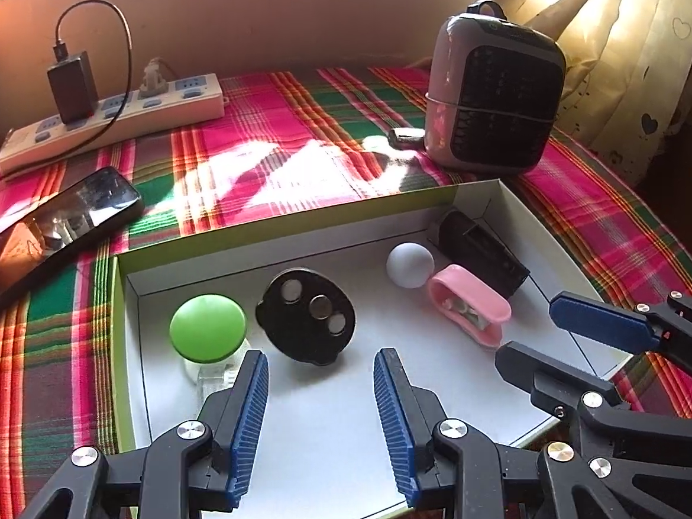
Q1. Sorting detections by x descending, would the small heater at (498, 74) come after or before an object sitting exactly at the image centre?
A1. before

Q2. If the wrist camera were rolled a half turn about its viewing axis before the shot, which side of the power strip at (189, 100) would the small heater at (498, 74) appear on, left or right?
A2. left

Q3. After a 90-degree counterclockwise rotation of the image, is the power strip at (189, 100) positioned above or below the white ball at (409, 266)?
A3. below

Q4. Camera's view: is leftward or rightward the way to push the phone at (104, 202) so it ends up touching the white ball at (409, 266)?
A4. rightward

